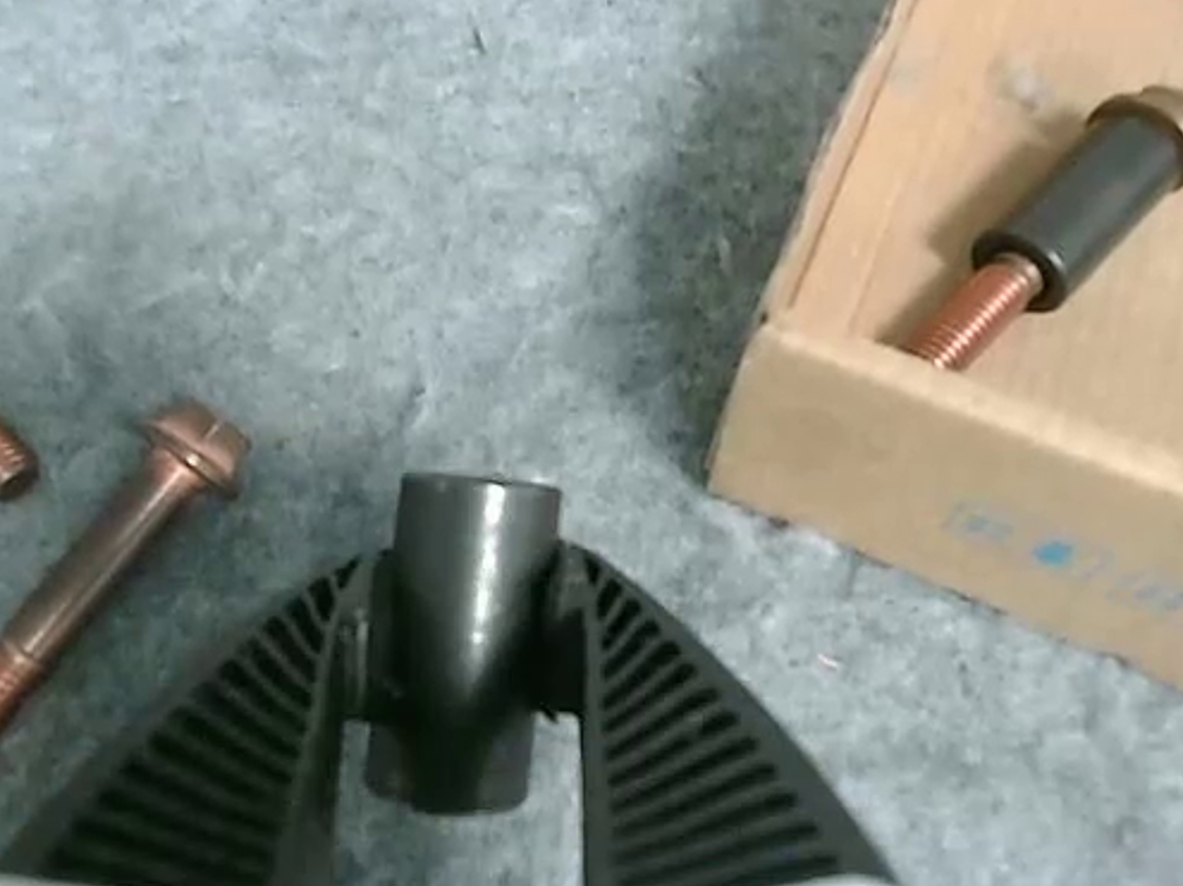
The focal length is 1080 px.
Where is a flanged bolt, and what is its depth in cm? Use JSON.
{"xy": [1138, 151], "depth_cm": 18.2}
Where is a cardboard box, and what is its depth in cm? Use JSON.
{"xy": [1069, 483], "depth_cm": 12.7}
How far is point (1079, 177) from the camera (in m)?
0.180
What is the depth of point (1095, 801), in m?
0.151
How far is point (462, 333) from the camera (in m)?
0.191
